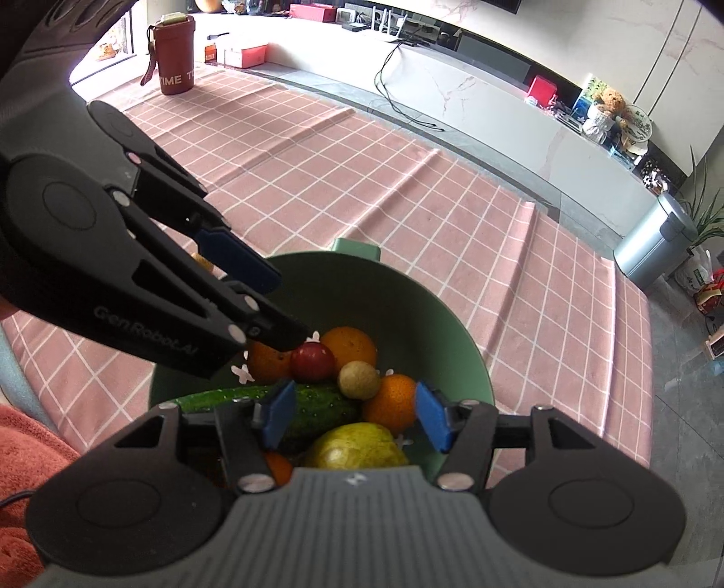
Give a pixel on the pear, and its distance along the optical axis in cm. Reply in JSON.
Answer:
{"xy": [358, 446], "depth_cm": 17.7}

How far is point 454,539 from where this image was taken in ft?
0.129

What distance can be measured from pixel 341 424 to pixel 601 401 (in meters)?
0.287

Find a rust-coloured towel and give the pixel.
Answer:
(27,443)

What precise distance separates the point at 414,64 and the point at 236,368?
1.632 meters

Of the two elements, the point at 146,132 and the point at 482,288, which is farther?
the point at 146,132

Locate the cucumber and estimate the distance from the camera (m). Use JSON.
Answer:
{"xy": [317, 407], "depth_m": 0.195}

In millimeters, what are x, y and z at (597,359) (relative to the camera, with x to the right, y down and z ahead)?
(280, 63, 318)

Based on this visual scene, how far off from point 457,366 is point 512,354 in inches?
4.83

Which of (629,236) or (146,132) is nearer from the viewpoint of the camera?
(146,132)

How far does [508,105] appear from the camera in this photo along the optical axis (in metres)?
1.220

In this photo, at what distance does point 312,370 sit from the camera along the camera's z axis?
207 mm

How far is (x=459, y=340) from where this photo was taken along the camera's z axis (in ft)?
0.683

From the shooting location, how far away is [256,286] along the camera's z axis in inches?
7.23

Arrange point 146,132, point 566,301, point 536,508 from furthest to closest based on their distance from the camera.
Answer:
point 146,132
point 566,301
point 536,508

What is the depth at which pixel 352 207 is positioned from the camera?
0.368 metres

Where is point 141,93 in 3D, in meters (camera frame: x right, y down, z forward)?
(-0.436, -0.428, 0.480)

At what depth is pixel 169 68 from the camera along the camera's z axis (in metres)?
0.434

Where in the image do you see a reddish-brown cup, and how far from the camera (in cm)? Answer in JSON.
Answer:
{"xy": [177, 54], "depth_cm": 41.8}

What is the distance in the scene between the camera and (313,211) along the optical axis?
35.3 centimetres

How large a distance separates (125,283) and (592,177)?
67.98 inches
